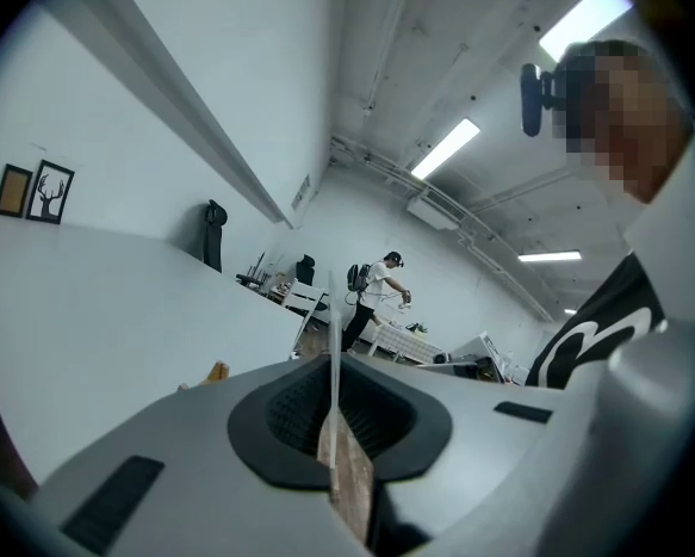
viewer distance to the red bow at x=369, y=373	no red bow in this image
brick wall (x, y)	not in the image
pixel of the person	x=371, y=289
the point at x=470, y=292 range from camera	11.9 feet
